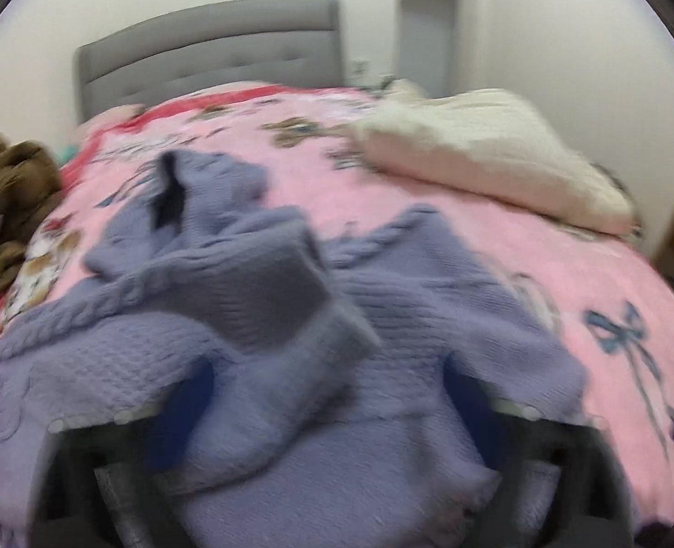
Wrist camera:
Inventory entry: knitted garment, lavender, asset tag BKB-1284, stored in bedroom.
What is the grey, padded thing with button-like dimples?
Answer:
It is the upholstered headboard of a bed.
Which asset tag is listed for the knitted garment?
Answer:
The listed asset tag is BKB-1284.
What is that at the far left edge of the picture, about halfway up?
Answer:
It is something brown and fluffy, perhaps a plush toy.
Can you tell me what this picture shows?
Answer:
A lavender knitted garment lies on a bed with a pink patterned blanket, with a cream pillow-like bundle and a grey headboard behind it and a gripper's blurry jaws in front.
How far does the camera sit from point column 262, row 179? (Unit: meters)
Answer:
0.331 meters, roughly.
Could you figure out which of point column 329, row 59 and point column 274, row 460 is farther away?
Answer:
Point column 329, row 59 is the farther one.
